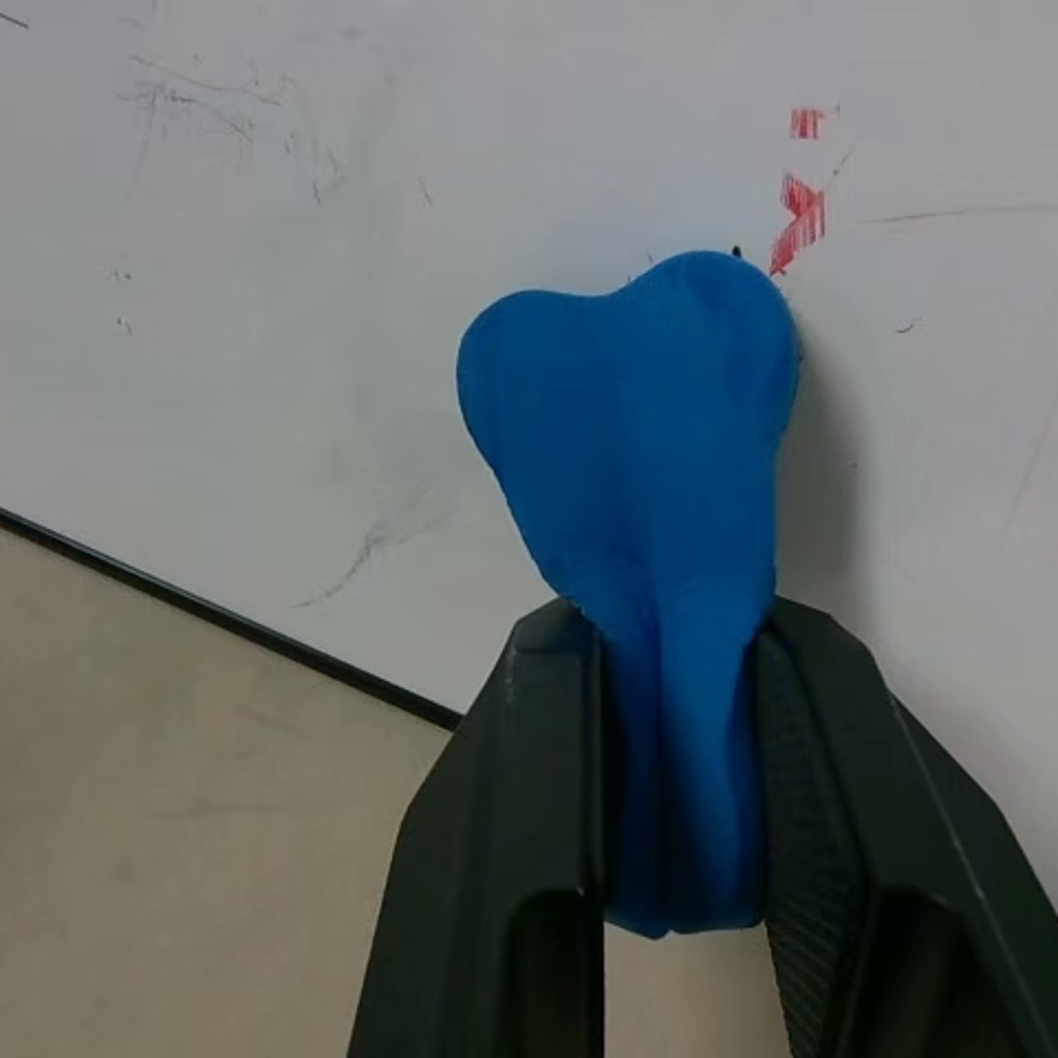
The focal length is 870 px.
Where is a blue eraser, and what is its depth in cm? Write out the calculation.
Location: (627, 413)
Edge pixels: (611, 294), (757, 916)
Size in the image = √((757 − 611)² + (916 − 294)²) = 639 px
Physical size ≈ 6.3 cm
Depth = focal length × physical size ÷ size in the image = 870 × 6.3 ÷ 639 = 8.6 cm
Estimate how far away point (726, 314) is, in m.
0.090
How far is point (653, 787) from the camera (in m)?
0.082
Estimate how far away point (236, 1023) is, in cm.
12.6
